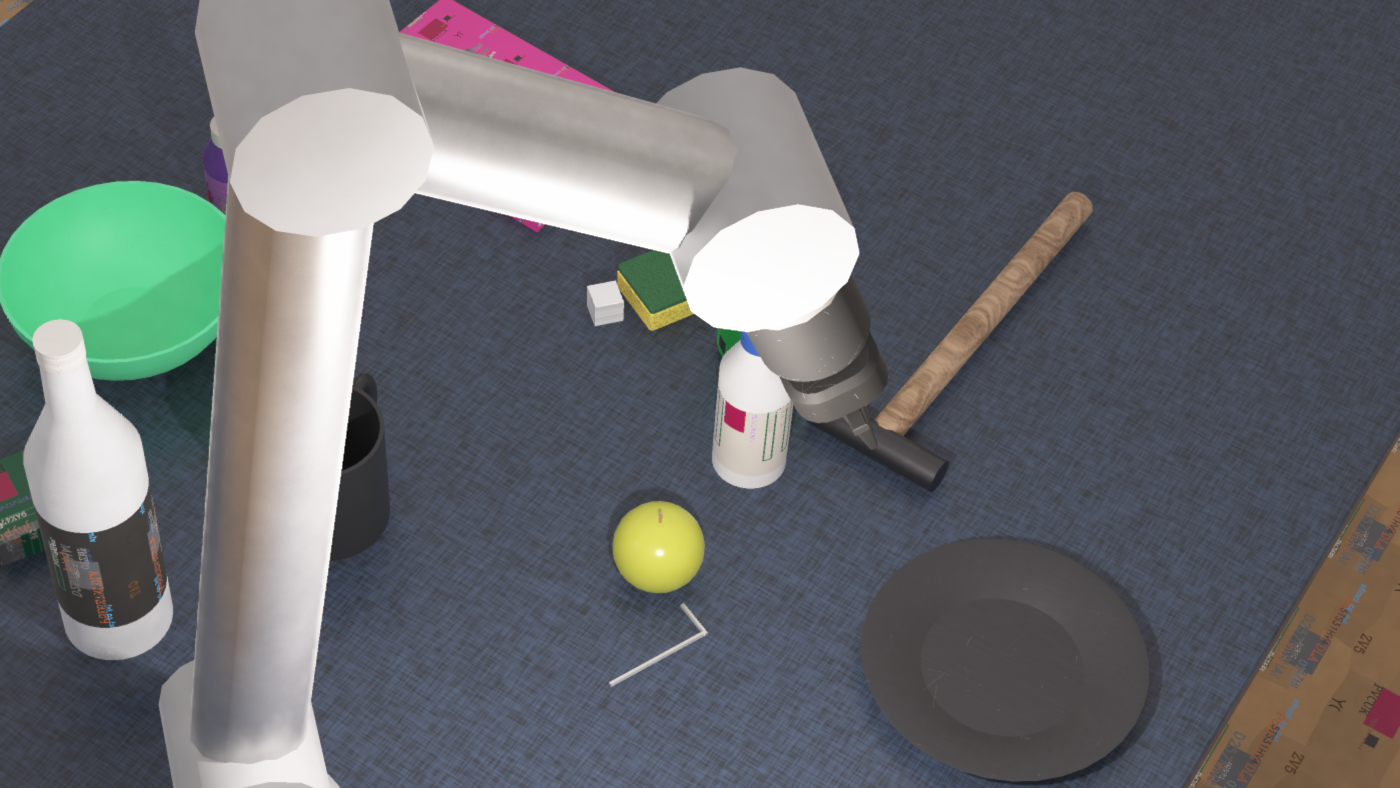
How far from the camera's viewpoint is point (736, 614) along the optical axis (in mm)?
1835

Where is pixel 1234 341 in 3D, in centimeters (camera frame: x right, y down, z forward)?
(42.3, -4.2, 202.4)

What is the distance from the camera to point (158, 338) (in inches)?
77.35

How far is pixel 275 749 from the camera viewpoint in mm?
1537

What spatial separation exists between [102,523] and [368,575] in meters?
0.24

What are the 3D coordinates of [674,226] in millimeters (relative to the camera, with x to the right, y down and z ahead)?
(-13, -83, 1273)

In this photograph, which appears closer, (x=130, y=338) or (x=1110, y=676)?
(x=1110, y=676)

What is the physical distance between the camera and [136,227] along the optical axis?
2000 millimetres

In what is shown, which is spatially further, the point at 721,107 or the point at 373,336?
the point at 373,336

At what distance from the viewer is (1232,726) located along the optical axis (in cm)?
281.5

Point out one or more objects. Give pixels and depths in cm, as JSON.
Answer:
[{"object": "bottle", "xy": [94, 508], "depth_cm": 165.0}]

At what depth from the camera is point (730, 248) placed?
50.21 inches

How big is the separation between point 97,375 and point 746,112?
29.95 inches

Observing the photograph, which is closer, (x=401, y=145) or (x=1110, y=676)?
(x=401, y=145)

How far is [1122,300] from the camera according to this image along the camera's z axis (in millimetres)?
2046

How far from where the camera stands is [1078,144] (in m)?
2.15

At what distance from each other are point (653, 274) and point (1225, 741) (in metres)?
1.11

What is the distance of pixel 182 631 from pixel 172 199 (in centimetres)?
37.1
